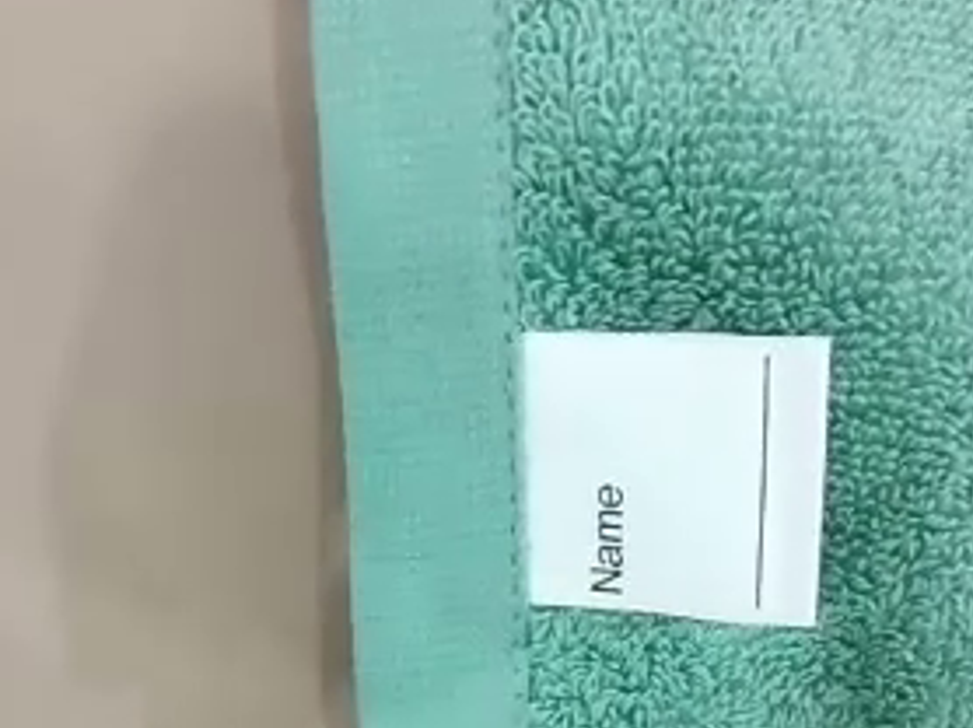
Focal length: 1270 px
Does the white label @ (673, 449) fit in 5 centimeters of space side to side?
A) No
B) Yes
B
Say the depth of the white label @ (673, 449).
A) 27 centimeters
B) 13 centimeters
B
